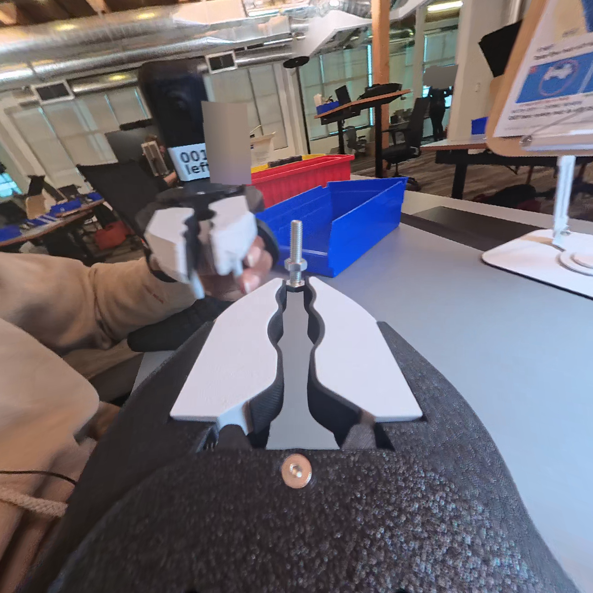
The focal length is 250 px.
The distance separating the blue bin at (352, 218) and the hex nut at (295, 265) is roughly thirteen inches.
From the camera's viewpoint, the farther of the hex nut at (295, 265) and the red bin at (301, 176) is the red bin.
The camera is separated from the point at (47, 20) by one hundred forty-five inches.
